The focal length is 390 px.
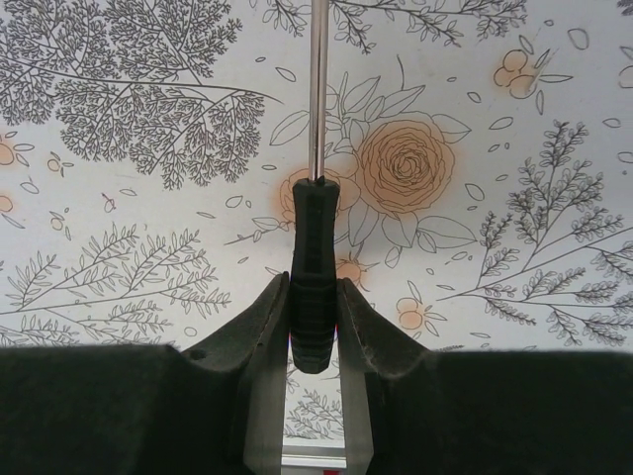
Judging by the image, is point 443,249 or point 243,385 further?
point 443,249

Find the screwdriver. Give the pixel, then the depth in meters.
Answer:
(313,267), 0.137 meters

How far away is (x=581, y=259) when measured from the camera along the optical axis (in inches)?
6.46

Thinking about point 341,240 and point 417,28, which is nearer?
point 417,28

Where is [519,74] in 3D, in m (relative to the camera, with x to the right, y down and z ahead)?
(0.074, -0.060, 0.142)

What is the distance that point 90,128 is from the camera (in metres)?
0.17

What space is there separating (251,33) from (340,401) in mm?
177

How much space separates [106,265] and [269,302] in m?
0.12

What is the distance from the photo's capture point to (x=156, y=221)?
0.585 ft

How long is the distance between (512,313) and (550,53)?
4.23 inches

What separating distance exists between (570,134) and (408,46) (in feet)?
0.23

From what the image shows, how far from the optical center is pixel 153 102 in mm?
159

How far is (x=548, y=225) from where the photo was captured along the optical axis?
0.16 meters

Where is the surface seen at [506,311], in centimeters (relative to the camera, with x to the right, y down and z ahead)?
(8.6, 3.4, 17.6)

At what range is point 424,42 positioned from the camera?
0.465ft

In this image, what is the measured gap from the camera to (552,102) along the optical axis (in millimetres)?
144

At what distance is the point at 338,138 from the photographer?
0.16 m

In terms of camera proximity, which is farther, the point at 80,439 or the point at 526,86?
the point at 526,86
